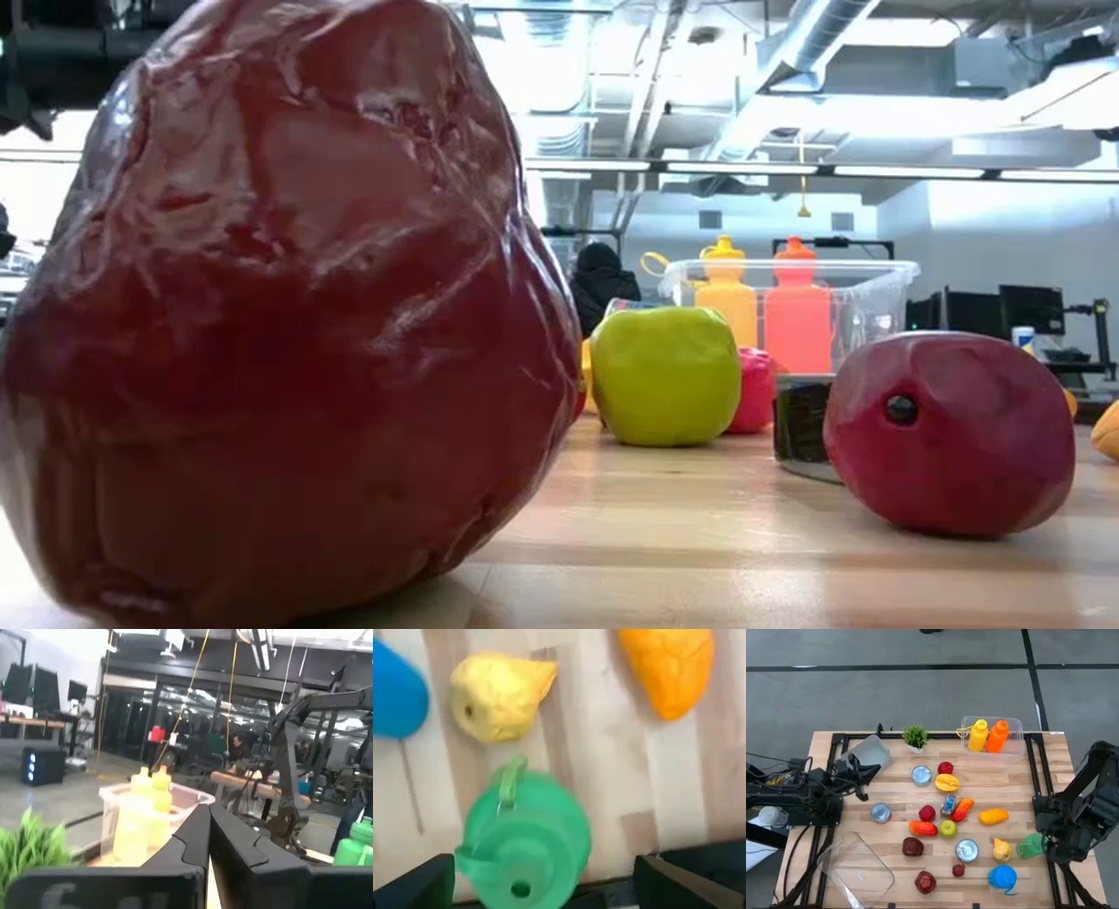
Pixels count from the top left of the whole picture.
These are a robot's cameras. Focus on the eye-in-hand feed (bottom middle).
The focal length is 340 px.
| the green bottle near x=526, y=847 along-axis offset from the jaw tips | 1 inch. |
